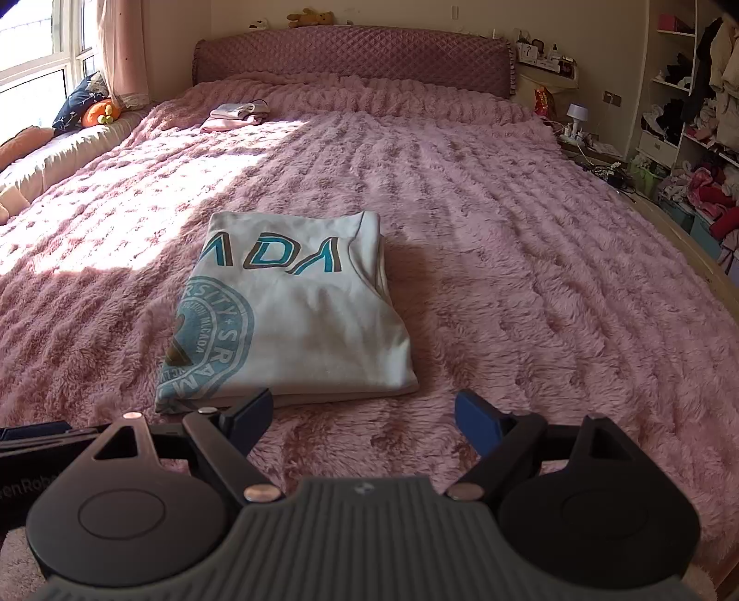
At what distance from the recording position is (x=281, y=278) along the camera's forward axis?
0.38 metres

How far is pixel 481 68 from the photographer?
5.236ft

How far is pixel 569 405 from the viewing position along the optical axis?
29.0 centimetres

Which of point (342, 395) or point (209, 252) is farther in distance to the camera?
point (209, 252)

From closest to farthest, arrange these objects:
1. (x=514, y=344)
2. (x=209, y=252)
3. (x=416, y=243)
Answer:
(x=514, y=344) → (x=209, y=252) → (x=416, y=243)

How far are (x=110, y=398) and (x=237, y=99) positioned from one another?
1.78 m

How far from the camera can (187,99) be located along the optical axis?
1395mm

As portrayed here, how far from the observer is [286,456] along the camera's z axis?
25.4 centimetres

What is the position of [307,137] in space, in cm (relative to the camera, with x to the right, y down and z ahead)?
(-18.4, -55.4, 99.4)

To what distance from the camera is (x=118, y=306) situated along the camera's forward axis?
37.4 cm

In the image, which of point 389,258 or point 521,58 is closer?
point 389,258

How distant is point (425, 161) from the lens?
0.83 meters

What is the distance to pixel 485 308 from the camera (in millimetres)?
395

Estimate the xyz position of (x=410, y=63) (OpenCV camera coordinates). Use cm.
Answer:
(26.8, -146.4, 164.4)

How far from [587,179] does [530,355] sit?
924 mm

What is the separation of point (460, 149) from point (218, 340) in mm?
969

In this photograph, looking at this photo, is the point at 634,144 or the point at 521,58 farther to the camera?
the point at 634,144

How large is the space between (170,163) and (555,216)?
40.12 inches

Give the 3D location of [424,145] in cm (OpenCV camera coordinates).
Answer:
(18.2, -51.5, 97.2)

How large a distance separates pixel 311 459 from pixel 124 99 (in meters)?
1.88

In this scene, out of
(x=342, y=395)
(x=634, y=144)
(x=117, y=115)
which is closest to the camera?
(x=342, y=395)

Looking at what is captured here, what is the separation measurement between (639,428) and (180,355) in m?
0.47

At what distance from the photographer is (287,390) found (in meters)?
0.28
